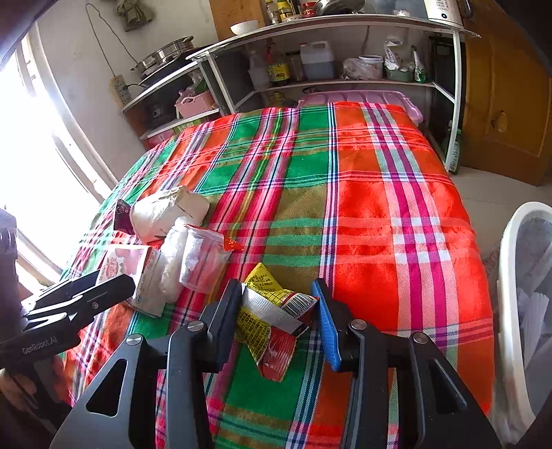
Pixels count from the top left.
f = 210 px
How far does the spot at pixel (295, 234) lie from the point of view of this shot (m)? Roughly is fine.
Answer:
0.16 m
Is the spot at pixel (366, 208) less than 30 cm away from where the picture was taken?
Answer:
yes
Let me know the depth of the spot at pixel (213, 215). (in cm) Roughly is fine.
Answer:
20 cm
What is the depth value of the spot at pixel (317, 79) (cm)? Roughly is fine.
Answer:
86 cm
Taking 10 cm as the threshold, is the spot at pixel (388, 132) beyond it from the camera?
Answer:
yes
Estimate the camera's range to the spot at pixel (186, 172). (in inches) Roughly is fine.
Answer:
11 in
